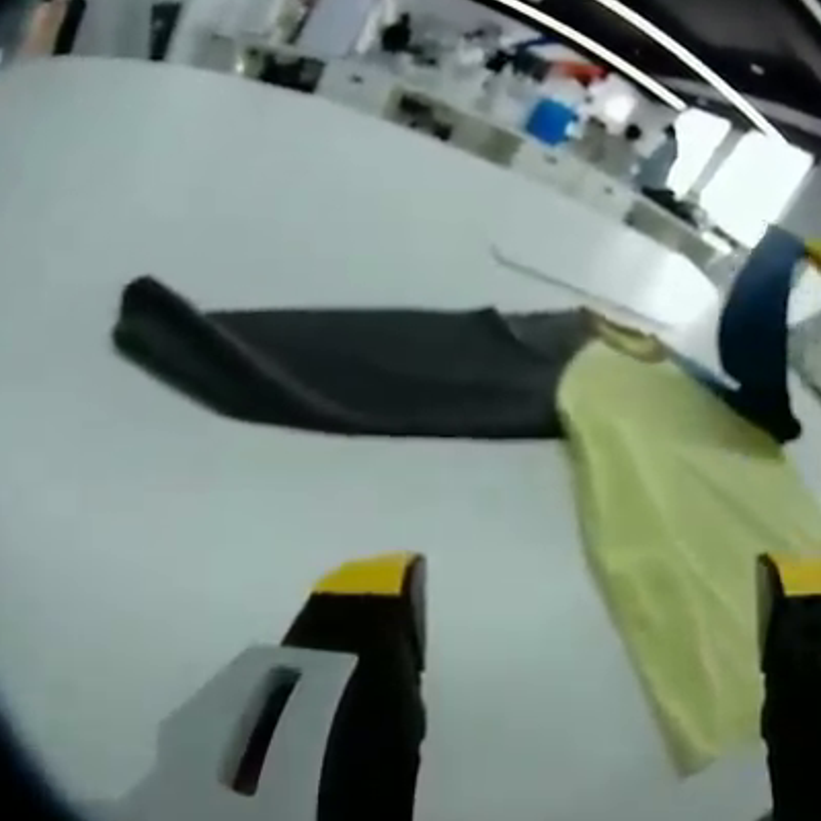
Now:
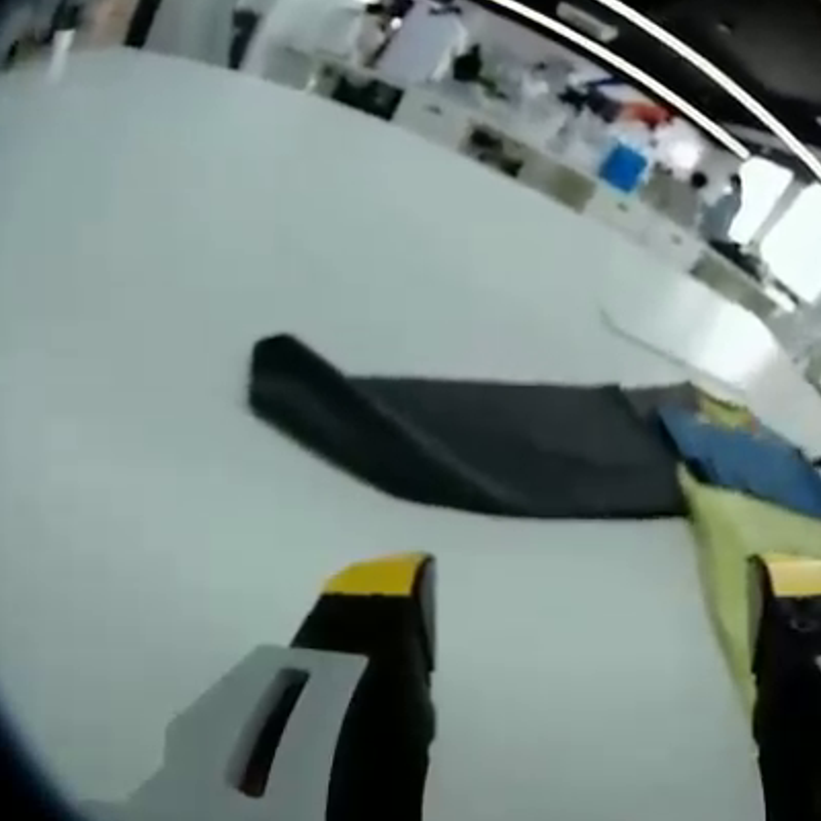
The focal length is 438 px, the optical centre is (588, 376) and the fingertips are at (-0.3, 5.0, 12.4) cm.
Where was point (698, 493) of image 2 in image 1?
[580, 416]
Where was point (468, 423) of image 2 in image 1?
[310, 349]
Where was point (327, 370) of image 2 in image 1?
[179, 305]
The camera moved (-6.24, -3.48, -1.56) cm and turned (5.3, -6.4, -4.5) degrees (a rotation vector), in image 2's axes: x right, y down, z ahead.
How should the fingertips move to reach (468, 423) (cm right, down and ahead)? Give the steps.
Same point in image 1: (310, 349)
Lens distortion: too large to triangulate
Depth ≈ 26.2 cm
Right of the camera ≈ -7.4 cm
Down from the camera ≈ 2.9 cm
From the fingertips = (right, down, depth) - fingertips = (-7.4, 2.9, 26.2) - (-0.3, 5.0, 12.4) = (-7.1, -2.1, 13.8) cm
Between the fingers? no
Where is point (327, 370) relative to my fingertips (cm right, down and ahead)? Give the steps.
Same point in image 1: (179, 305)
Lens distortion: too large to triangulate
Depth ≈ 20.3 cm
Right of the camera ≈ -13.9 cm
Down from the camera ≈ -0.3 cm
From the fingertips = (right, down, depth) - fingertips = (-13.9, -0.3, 20.3) - (-0.3, 5.0, 12.4) = (-13.6, -5.3, 7.9) cm
Between the fingers? no
